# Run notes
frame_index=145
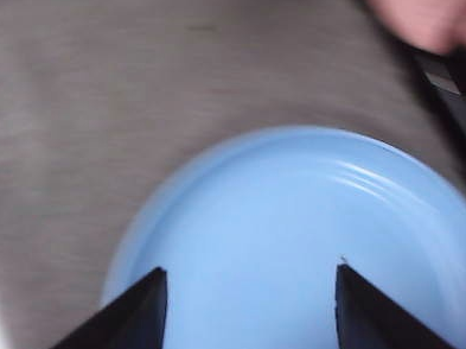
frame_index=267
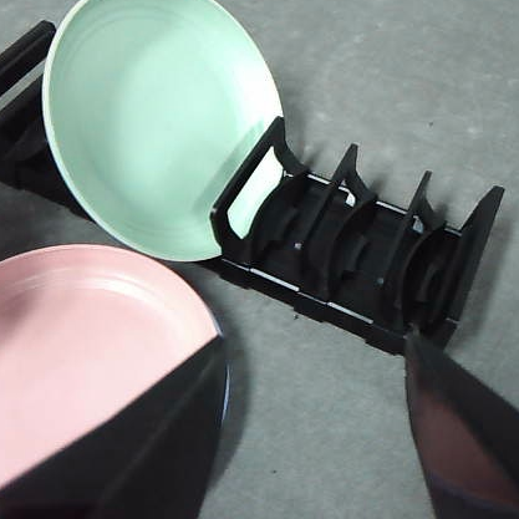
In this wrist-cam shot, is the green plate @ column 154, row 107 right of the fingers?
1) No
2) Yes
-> 1
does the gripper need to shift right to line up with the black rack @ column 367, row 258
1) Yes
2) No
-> 1
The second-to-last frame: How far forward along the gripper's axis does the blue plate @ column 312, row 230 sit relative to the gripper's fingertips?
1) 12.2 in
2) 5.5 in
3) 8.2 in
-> 2
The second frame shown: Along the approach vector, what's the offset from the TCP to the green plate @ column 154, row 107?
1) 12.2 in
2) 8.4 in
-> 1
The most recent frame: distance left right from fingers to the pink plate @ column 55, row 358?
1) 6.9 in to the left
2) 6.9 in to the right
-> 1
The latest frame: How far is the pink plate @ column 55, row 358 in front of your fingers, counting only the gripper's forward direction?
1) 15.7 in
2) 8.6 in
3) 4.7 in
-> 2
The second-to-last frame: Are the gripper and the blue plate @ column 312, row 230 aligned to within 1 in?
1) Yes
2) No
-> 2
